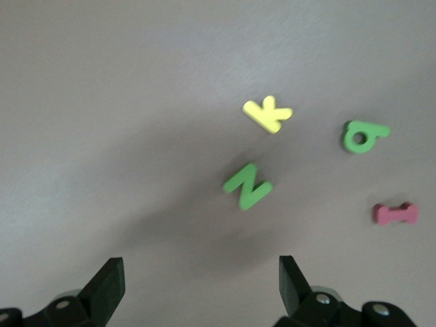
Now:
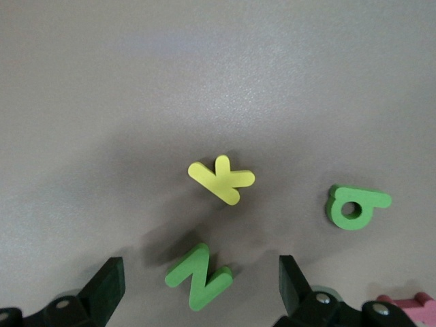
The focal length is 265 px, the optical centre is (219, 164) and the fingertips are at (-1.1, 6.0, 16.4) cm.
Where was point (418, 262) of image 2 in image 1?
[406, 179]
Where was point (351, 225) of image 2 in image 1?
[359, 149]
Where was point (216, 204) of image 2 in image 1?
[262, 134]
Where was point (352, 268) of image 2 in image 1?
[357, 183]
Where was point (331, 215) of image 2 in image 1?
[344, 142]
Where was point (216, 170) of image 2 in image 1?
[264, 107]
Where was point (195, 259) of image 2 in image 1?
[245, 172]
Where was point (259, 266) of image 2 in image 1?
[292, 179]
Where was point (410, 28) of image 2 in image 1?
out of view
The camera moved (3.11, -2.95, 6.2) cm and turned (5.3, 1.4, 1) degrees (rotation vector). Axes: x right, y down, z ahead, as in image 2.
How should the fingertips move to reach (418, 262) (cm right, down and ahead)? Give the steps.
Same point in image 1: (406, 179)
Lens distortion: small
Corrected for the turn = (406, 179) rotated by (-5.3, -1.4, -1) degrees = (399, 200)
Parallax in y = 200 - 262 = -62 px
Pixels from centre = 200 - 164 = 36 px
Depth = (focal length · move down - pixels from centre · move ahead) / parallax = (265 · (-2.95) - 36 · 6.2) / (-62) = (-781.75 - 223.2) / (-62) = -1004.95 / (-62) = 16.2 cm
Right of the camera ≈ 12.4 cm
Down from the camera ≈ 6.0 cm
From the fingertips = (right, down, depth) - fingertips = (12.4, 6.0, 16.2) - (-1.1, 6.0, 16.4) = (13.5, 0.0, -0.2) cm
Would closing now pinch that exact spot? no
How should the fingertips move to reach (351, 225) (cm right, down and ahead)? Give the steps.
Same point in image 1: (359, 149)
Lens distortion: small
Corrected for the turn = (359, 149) rotated by (-5.3, -1.4, -1) degrees = (351, 171)
Parallax in y = 171 - 225 = -54 px
Pixels from centre = 171 - 164 = 7 px
Depth = (focal length · move down - pixels from centre · move ahead) / parallax = (265 · (-2.95) - 7 · 6.2) / (-54) = (-781.75 - 43.4) / (-54) = -825.15 / (-54) = 15.3 cm
Right of the camera = (x - centre x) · depth / focal length = (351 - 219) · 15.3 / 265 = 7.6 cm
Down from the camera = (y - centre y) · depth / focal length = (225 - 164) · 15.3 / 265 = 3.5 cm
From the fingertips = (right, down, depth) - fingertips = (7.6, 3.5, 15.3) - (-1.1, 6.0, 16.4) = (8.7, -2.5, -1.1) cm
Would closing now pinch that exact spot? no
